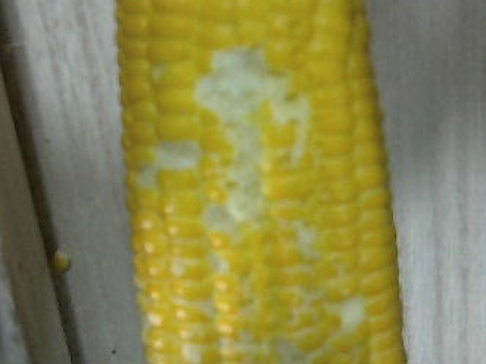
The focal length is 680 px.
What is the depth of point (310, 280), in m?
0.120
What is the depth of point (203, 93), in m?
0.114
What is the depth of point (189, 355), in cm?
12.4
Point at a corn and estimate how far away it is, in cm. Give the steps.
Pixel: (256, 158)
Endpoints: (127, 170), (381, 149)
Span in pixels = √((381 - 127)² + (170 - 149)²) = 255 px
Actual span ≈ 4.5 cm
Distance = focal length × actual span / span in pixels = 680 × 4.5 / 255 = 12.0 cm
